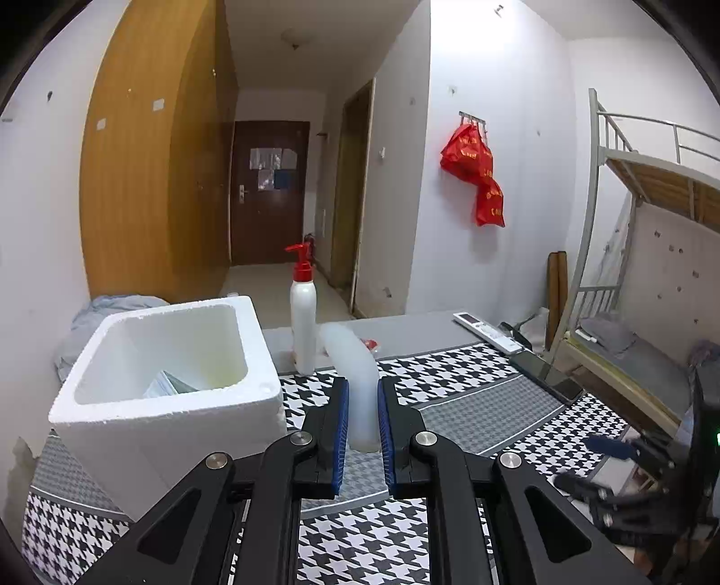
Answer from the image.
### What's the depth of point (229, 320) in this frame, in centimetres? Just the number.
26.5

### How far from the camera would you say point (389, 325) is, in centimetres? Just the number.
61.2

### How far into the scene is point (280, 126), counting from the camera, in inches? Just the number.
118.2

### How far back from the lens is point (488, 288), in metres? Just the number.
1.769

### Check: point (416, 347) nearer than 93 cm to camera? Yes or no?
yes

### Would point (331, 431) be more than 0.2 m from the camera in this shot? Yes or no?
no

